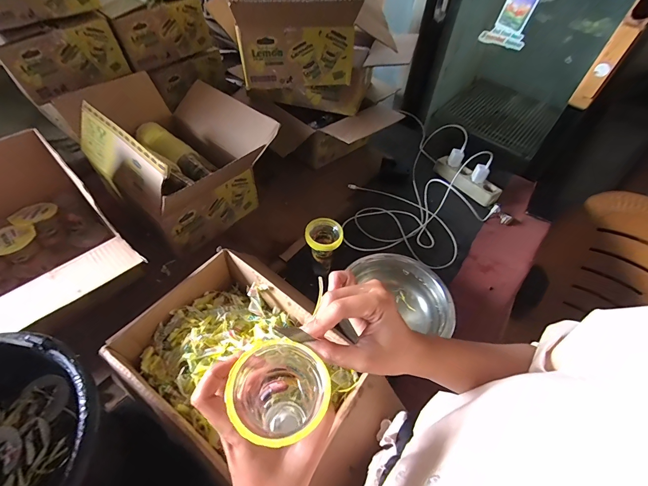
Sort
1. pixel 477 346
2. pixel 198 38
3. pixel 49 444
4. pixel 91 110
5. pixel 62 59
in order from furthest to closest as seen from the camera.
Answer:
pixel 198 38
pixel 62 59
pixel 91 110
pixel 49 444
pixel 477 346

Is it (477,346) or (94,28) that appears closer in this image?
(477,346)

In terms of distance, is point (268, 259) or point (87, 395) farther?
point (268, 259)

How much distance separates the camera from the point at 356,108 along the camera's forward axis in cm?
87.9

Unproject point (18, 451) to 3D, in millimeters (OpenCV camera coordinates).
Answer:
(-358, 244, 378)

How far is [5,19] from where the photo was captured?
0.684 meters

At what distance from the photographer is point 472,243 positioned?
81.3 cm

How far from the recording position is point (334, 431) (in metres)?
0.433

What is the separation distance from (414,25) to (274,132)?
0.653m

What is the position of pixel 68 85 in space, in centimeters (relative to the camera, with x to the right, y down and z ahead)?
(-62.7, -38.7, 79.1)

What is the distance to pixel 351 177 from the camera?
37.84 inches

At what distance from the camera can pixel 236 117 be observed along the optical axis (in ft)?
2.536

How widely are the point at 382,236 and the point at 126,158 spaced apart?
1.955 feet

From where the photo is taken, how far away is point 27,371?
1.399ft

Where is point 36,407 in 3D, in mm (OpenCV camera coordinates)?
(-364, 208, 407)

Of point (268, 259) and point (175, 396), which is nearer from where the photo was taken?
point (175, 396)

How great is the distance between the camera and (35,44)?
72.6cm

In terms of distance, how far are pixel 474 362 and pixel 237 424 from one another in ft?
0.737

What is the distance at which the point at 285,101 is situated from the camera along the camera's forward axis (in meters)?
0.922

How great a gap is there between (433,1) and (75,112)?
3.237 feet

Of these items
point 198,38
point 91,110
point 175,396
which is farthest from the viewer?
point 198,38

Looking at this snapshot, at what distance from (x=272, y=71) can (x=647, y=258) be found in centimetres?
122.1

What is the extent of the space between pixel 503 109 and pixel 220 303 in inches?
52.00
